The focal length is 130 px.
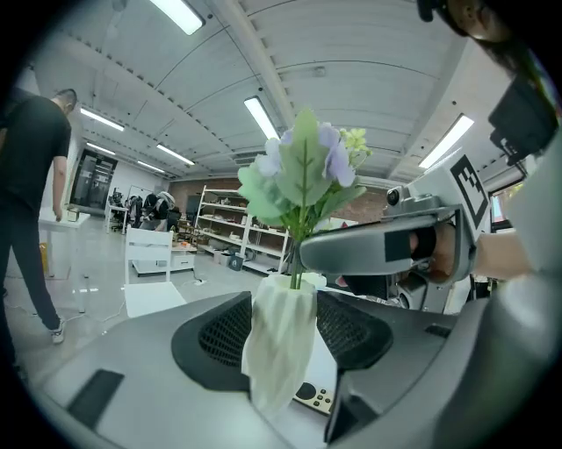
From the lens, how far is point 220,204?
337.5 cm

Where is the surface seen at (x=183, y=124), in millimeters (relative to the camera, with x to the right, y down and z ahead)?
(-2187, -2230, 2058)

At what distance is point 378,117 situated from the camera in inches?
51.72

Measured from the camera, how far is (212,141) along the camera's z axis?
2693 millimetres

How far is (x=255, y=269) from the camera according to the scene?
3045 millimetres

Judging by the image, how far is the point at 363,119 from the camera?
1468mm

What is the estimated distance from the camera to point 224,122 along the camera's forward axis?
2093 mm

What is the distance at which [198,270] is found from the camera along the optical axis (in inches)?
84.97

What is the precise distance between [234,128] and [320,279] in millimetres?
3043

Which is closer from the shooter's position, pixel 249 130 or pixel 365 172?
pixel 249 130

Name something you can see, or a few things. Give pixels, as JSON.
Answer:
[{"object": "white ribbed vase", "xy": [279, 346]}]

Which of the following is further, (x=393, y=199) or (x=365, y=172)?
(x=365, y=172)

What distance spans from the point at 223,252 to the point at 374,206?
3.769 metres

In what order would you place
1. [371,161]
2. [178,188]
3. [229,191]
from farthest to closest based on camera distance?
[178,188] → [229,191] → [371,161]

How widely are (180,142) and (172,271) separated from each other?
132.79 inches

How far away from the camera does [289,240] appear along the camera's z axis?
2966 mm

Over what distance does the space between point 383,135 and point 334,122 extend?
0.843m

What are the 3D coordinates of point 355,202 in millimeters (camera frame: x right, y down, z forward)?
(1665, -574, 2841)
